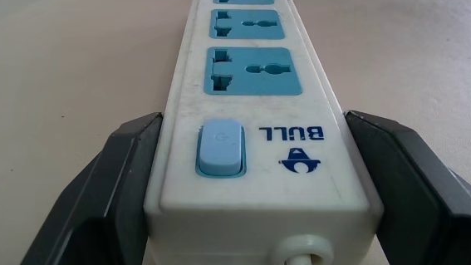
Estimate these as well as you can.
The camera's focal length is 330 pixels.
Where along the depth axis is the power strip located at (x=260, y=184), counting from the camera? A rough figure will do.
3 in
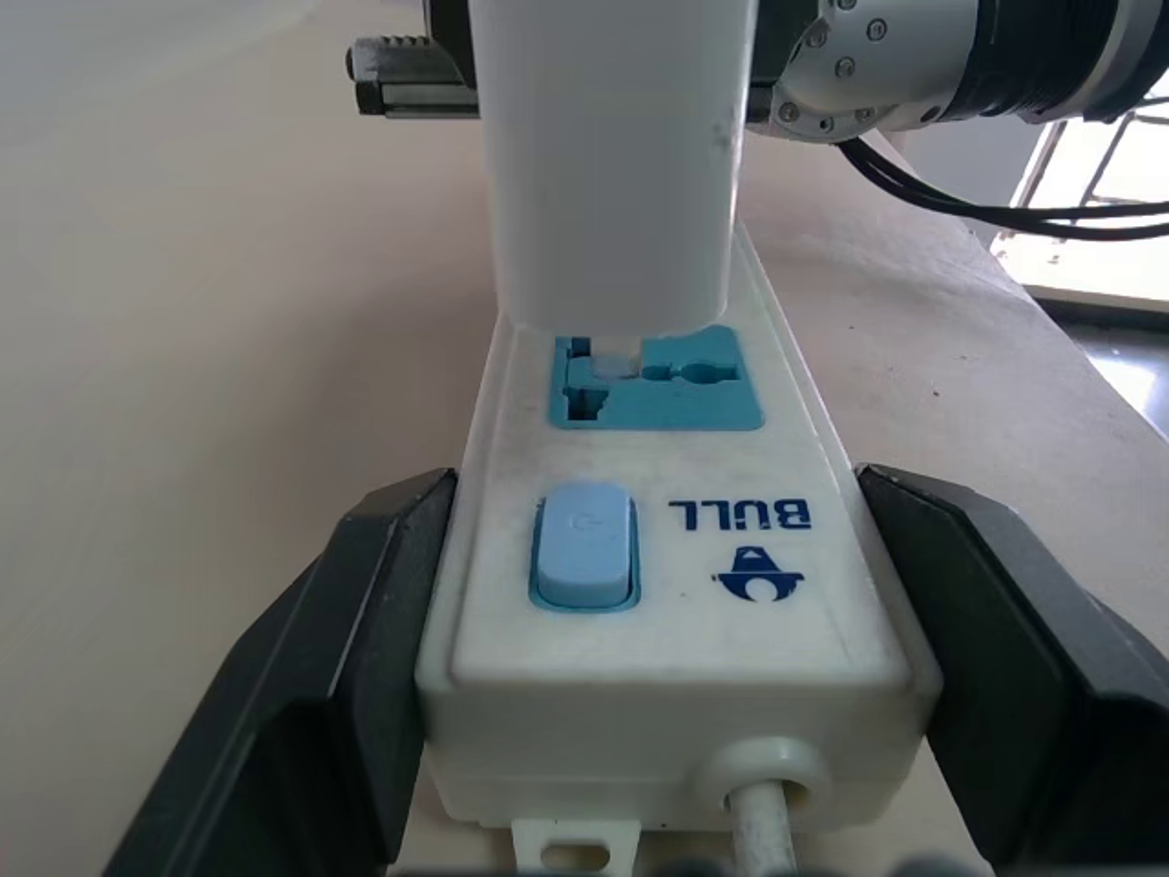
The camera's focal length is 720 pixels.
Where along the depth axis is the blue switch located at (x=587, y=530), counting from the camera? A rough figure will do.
3 in
